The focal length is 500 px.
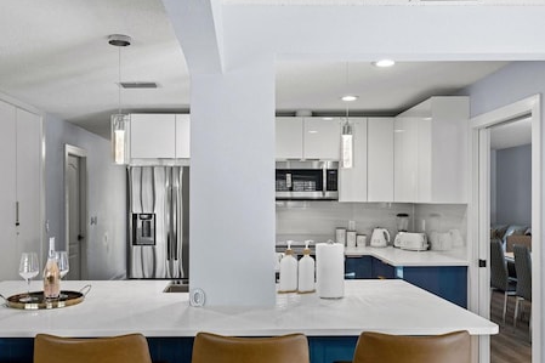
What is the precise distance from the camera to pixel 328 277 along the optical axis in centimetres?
266

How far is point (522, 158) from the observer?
9781 millimetres

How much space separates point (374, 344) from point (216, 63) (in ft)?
4.78

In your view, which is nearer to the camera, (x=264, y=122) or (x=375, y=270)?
(x=264, y=122)

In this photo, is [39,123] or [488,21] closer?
[488,21]

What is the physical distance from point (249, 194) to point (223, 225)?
0.21 m

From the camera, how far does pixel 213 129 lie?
260 cm

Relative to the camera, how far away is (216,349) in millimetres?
1829

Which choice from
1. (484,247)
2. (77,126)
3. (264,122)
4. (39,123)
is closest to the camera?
(264,122)

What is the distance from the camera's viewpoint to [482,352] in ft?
13.2

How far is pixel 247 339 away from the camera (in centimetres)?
184

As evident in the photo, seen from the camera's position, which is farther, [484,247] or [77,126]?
[77,126]

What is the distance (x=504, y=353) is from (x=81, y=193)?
16.8 ft

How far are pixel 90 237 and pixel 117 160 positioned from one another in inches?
155

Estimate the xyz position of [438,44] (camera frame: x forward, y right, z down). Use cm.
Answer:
(261, 84, -69)

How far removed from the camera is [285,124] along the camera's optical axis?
5.39 m

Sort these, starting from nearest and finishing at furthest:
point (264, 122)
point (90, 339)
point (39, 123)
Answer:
1. point (90, 339)
2. point (264, 122)
3. point (39, 123)

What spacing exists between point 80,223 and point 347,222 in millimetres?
3404

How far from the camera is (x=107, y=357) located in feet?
5.92

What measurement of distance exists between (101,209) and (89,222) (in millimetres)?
538

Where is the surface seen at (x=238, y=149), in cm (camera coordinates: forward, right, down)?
(260, -18, -16)

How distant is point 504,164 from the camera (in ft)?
33.7

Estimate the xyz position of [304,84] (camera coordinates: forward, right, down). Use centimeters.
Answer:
(433, 27, -83)
